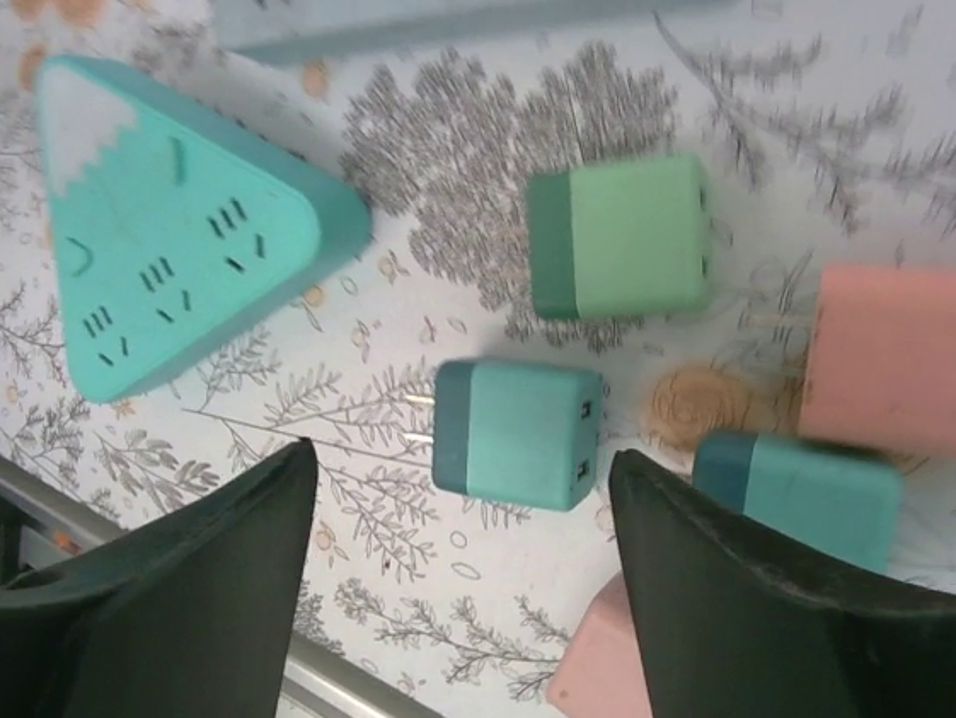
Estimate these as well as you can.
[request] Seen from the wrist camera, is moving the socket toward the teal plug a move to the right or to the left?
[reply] Right
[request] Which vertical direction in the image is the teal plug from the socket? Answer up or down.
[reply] Down
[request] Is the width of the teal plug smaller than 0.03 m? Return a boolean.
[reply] False
